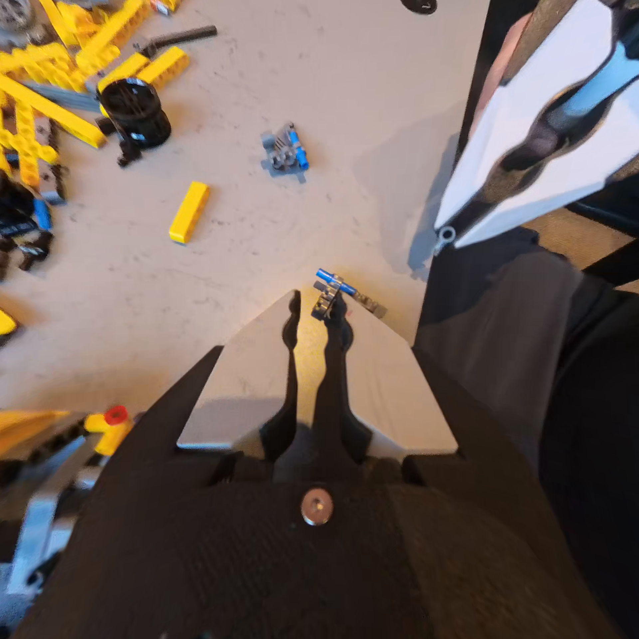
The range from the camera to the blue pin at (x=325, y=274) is 6.2in.
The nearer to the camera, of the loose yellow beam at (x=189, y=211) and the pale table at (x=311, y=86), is the loose yellow beam.
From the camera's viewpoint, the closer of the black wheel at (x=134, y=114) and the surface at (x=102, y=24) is the black wheel at (x=134, y=114).
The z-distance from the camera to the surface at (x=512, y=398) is 9.3in.
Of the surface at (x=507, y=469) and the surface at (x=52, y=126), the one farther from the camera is the surface at (x=52, y=126).
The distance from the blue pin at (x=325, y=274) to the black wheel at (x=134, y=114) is 5.6in.
